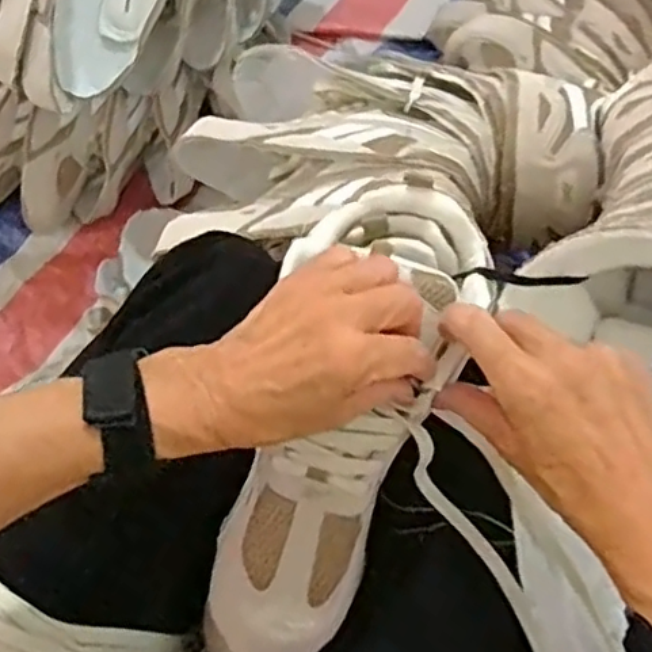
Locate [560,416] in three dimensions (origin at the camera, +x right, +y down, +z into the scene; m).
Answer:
(0.093, 0.033, 0.337)

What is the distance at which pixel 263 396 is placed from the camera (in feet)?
1.13

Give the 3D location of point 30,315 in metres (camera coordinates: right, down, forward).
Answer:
(-0.312, -0.014, 0.772)

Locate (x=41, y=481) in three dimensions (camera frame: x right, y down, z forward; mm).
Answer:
(-119, 62, 316)

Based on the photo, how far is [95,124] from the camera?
0.75 meters

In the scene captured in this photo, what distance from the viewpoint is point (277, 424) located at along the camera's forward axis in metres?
0.35

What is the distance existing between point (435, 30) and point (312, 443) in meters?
0.65

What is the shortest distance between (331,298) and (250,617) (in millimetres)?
166

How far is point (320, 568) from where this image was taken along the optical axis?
1.331 feet

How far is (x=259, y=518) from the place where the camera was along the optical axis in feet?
1.36

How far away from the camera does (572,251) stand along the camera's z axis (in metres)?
0.44

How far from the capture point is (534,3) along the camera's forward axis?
836 mm

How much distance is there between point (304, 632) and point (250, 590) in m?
0.03

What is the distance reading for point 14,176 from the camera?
2.534 feet

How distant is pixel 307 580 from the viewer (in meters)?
0.40
